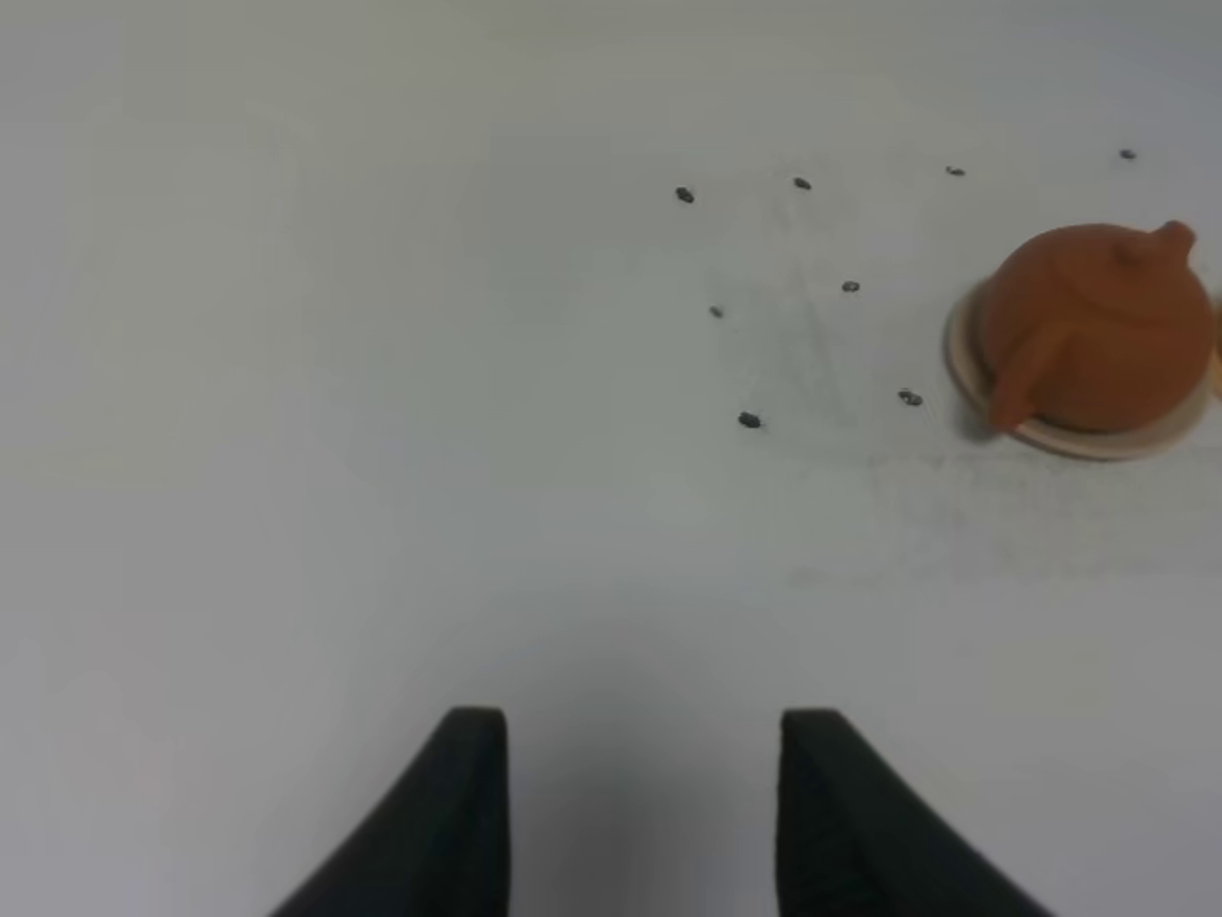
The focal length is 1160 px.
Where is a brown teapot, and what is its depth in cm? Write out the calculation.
Pixel: (1096, 316)
Edges: (1091, 225), (1099, 429)
Apparent size = √((1099 − 1091)² + (429 − 225)²) = 204 px
True size ≈ 7.8 cm
Distance from the camera = focal length × true size ÷ apparent size = 1160 × 7.8 ÷ 204 = 44.4 cm
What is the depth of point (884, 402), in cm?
47.5
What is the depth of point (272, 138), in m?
0.55
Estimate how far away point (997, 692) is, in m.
0.40
